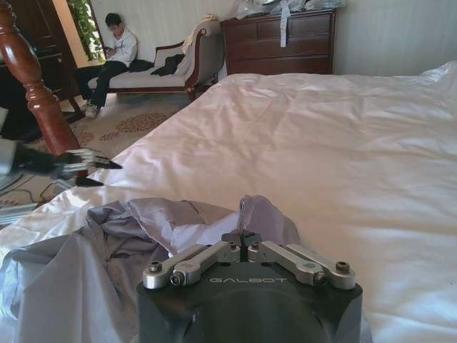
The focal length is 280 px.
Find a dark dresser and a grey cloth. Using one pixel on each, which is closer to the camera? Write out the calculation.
Dark dresser: at (254, 51), depth ≈ 304.0 cm
Grey cloth: at (67, 286), depth ≈ 42.6 cm
Comparison: 42.6 < 304.0
Answer: grey cloth
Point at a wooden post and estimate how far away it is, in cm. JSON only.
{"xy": [19, 57], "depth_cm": 80.4}
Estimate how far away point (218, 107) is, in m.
1.267
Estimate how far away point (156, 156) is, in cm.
88.4
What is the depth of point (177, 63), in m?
3.415
